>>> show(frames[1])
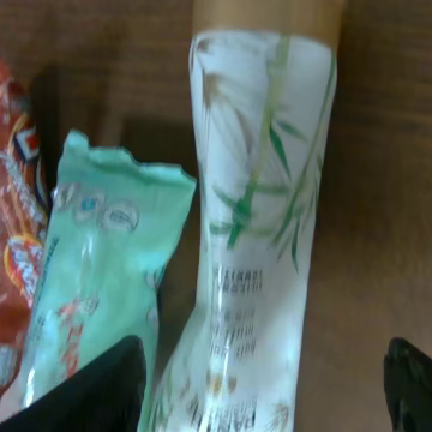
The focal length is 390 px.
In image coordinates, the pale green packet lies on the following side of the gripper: left.
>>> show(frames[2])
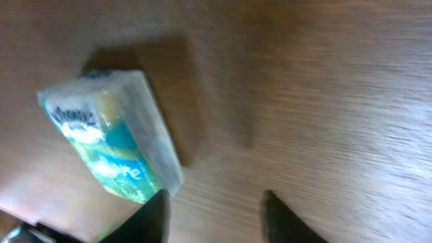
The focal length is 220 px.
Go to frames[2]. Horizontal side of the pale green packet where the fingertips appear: right
